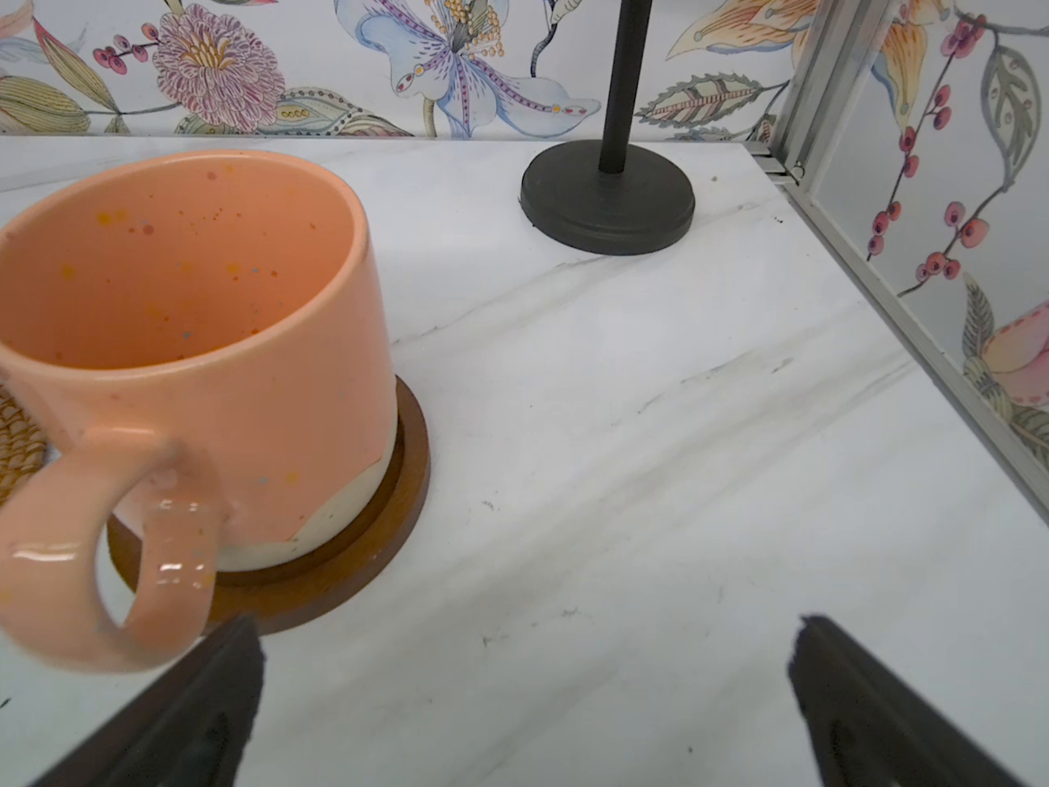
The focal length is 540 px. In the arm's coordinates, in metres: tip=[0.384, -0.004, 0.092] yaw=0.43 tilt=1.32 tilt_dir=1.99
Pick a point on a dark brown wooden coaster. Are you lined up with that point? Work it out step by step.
Dark brown wooden coaster: at (288, 592)
Going straight down, the gripper lands at: (512, 783)
Offset right in the picture ≈ -0.071 m
Offset up in the picture ≈ 0.041 m
Picture right, in the arm's axes = (cos(yaw), sin(yaw)) = (cos(0.43), sin(0.43)) = (0.909, 0.417)
Picture up, in the arm's axes = (-sin(yaw), cos(yaw)) = (-0.417, 0.909)
Move = offset right × picture right + offset up × picture up = -0.071 × (0.909, 0.417) + 0.041 × (-0.417, 0.909) = (-0.082, 0.008) m
Goal = tip + move = (0.384, -0.004) + (-0.082, 0.008) = (0.302, 0.004) m
Length of the move = √((-0.082)² + 0.008²) = 0.082 m
Lined up (within 0.02 m)? 0.082 ≥ 0.02, so no
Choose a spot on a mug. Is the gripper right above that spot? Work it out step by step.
Mug: at (175, 323)
Going straight down, the gripper lands at: (512, 783)
Offset right in the picture ≈ -0.118 m
Offset up in the picture ≈ 0.104 m
Picture right, in the arm's axes = (cos(yaw), sin(yaw)) = (cos(0.43), sin(0.43)) = (0.909, 0.417)
Picture up, in the arm's axes = (-sin(yaw), cos(yaw)) = (-0.417, 0.909)
Move = offset right × picture right + offset up × picture up = -0.118 × (0.909, 0.417) + 0.104 × (-0.417, 0.909) = (-0.151, 0.045) m
Goal = tip + move = (0.384, -0.004) + (-0.151, 0.045) = (0.233, 0.041) m
Length of the move = √((-0.151)² + 0.045²) = 0.158 m
Lined up (within 0.02 m)? 0.158 ≥ 0.02, so no
